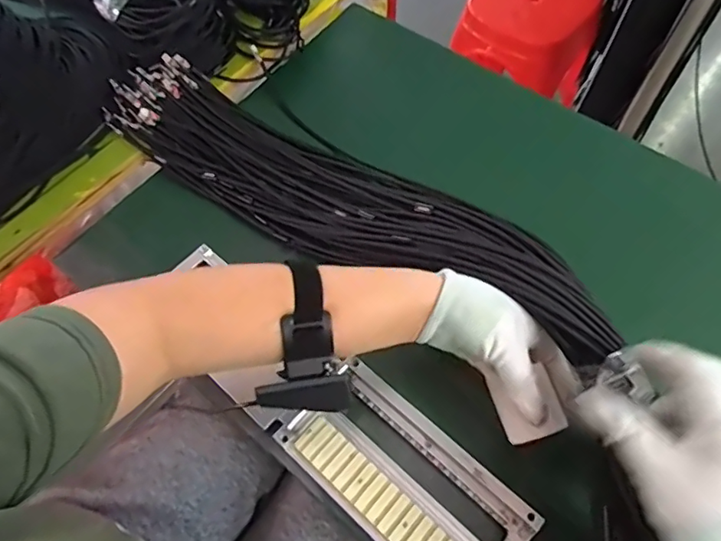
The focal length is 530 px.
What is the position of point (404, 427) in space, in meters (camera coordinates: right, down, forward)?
(0.037, 0.135, 0.455)

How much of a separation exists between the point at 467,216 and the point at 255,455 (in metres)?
0.301

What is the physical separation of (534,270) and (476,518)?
0.667ft

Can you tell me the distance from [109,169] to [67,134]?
0.056 m

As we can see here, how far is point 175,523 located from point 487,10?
121.6cm

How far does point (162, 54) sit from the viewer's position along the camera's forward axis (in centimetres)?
59.9

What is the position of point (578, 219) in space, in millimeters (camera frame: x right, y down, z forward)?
(270, -63, 660)

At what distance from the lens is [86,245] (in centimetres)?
56.0

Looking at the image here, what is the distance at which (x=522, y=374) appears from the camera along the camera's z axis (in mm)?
384

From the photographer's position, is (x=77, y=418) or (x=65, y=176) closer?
(x=77, y=418)

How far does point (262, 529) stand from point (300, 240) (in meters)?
0.285

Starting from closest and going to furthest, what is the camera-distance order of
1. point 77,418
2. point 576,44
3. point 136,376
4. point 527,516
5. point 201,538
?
point 77,418, point 136,376, point 527,516, point 201,538, point 576,44

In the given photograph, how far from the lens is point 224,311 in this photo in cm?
35.9

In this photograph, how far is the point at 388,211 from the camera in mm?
503

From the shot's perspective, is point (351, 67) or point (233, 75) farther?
point (351, 67)

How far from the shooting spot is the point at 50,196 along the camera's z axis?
55.5 centimetres

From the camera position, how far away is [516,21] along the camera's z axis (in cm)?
124.7

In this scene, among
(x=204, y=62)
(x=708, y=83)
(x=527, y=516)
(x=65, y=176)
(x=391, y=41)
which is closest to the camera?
(x=527, y=516)

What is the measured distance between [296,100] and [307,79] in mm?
32

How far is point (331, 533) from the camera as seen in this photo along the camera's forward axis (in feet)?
1.531

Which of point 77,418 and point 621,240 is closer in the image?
point 77,418

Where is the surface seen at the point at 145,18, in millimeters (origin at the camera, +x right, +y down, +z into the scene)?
(-255, -299, 624)

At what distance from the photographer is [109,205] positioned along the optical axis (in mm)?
575
